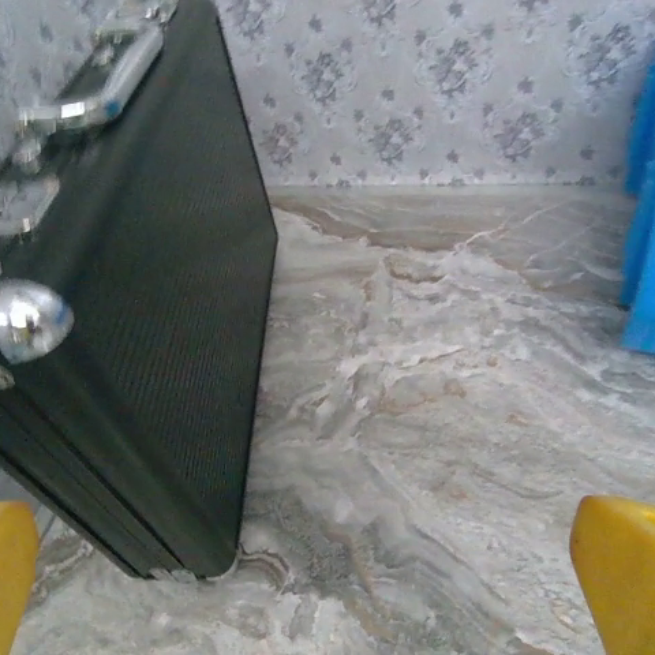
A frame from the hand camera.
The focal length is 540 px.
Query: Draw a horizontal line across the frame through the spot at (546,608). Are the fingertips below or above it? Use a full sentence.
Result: The fingertips appear above the spot at (546,608) in the frame.
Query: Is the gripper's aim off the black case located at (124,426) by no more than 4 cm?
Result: No.
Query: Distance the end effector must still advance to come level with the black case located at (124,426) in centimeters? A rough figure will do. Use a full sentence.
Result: Moving straight along its axis, the tool tip reaches the level of the black case located at (124,426) after 8 cm.
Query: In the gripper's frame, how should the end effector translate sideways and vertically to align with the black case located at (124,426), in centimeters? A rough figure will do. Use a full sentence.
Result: In the gripper's own frame, pointing the fingers straight at the black case located at (124,426) calls for a shift of 6 cm left and 4 cm down.
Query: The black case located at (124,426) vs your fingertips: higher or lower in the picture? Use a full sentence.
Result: In the picture, the black case located at (124,426) appears higher than the fingertips.
